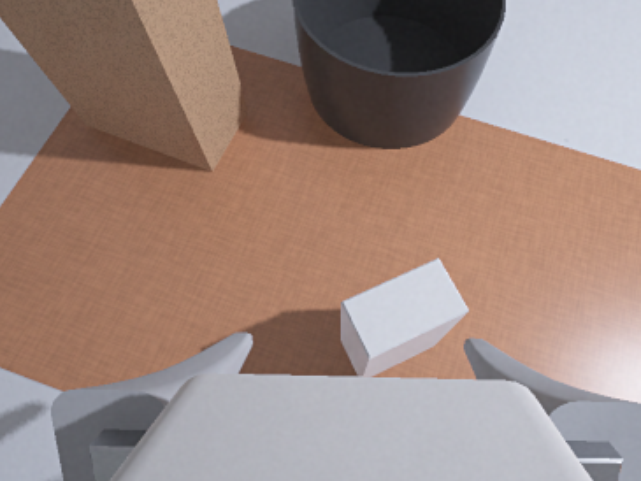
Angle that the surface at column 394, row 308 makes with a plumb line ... 90 deg
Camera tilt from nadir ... 25 deg
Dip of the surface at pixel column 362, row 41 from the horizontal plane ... 0 deg
